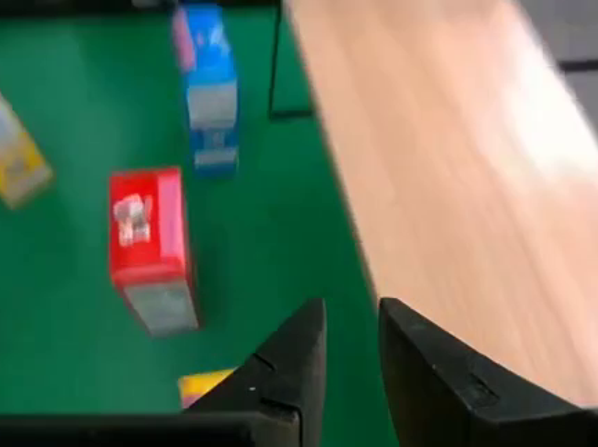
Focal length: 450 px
### How big is the sideways gap from the hand to the blue cereal box at (200, 36), and which way?
Options: left by 100 millimeters | right by 100 millimeters
left by 100 millimeters

### if the hand moves 300 millimeters straight ahead, does it still fall short of the red box at (151, 266)
Options: No | Yes
No

### Would a move to the left bring the gripper in line with the red box at (151, 266)?
Options: Yes | No
Yes

### Would a 200 millimeters advance of the TCP along its approach vector fall short of the blue cereal box at (200, 36)?
Options: Yes | No
Yes

